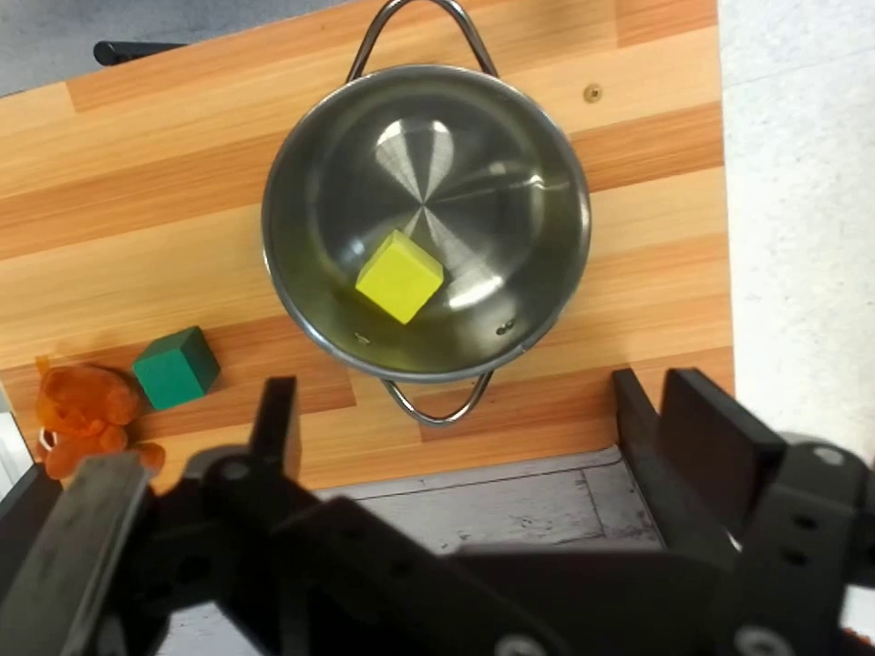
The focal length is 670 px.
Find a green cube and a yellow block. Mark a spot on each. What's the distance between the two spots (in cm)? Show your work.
Green cube: at (176, 367), depth ≈ 32.9 cm
Yellow block: at (400, 275), depth ≈ 29.6 cm
Offset across the image ≈ 11.7 cm
Depth offset = 32.9 − 29.6 = 3.3 cm
Total distance = √(offset across the image² + depth offset²) = √(11.7² + 3.3²) = 12.2 cm
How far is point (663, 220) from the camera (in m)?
0.309
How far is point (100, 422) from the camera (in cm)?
34.7
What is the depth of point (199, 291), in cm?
34.5
